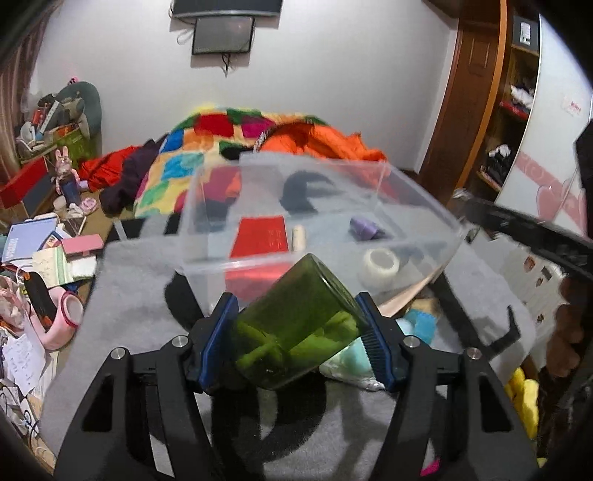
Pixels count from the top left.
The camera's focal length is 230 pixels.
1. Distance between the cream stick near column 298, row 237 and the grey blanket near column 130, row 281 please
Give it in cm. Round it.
approximately 19 centimeters
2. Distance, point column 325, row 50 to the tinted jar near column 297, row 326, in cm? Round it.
approximately 191 centimeters
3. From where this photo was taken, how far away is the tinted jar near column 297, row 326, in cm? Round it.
approximately 8 centimeters
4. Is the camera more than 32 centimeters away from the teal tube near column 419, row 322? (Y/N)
N
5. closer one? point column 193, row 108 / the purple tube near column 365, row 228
the purple tube near column 365, row 228
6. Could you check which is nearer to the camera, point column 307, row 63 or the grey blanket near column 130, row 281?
the grey blanket near column 130, row 281
